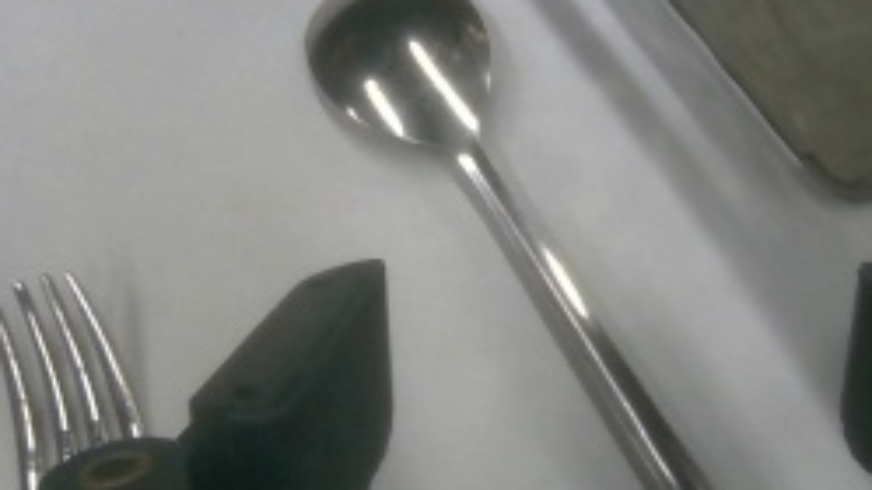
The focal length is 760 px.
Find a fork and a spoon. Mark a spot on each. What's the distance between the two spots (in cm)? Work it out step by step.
Fork: at (71, 414), depth ≈ 14.4 cm
Spoon: at (397, 33), depth ≈ 16.7 cm
Gap across the image ≈ 9.8 cm
Depth gap = 16.7 − 14.4 = 2.3 cm
Distance = √(gap across the image² + depth gap²) = √(9.8² + 2.3²) = 10.1 cm
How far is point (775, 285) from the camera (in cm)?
14.9
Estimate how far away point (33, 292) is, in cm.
15.2
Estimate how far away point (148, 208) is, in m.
0.158
